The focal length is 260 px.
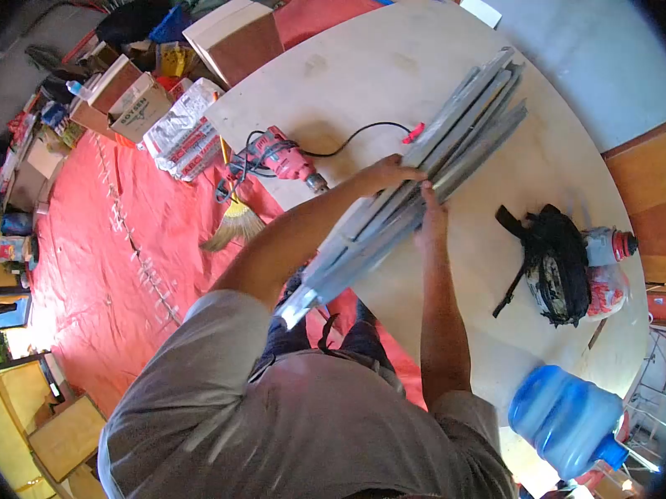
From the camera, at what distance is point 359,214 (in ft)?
1.673

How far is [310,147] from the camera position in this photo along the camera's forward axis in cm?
61.5

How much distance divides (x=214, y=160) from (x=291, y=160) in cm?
112.7

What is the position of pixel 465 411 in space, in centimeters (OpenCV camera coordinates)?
(18.5, 22.2, 26.5)

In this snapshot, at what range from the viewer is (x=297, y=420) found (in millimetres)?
193

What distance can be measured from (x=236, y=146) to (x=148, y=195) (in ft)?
4.377

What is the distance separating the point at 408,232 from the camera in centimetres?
51.8

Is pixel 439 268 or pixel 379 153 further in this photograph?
pixel 379 153

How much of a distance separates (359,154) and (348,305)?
903 millimetres

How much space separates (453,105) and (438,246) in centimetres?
33.5

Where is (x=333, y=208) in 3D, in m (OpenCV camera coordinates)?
(0.001, -0.066, 0.412)

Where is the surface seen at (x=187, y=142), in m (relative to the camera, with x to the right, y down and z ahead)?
(-0.824, -0.615, 1.200)

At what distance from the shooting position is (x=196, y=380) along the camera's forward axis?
6.55 inches

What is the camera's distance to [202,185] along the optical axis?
1428 mm

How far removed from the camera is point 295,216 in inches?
14.18

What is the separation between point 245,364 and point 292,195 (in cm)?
47.4

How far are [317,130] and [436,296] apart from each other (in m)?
0.485

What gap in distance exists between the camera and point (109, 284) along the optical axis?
1.386 metres

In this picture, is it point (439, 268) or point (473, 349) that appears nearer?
point (439, 268)

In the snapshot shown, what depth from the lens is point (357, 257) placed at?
502 millimetres
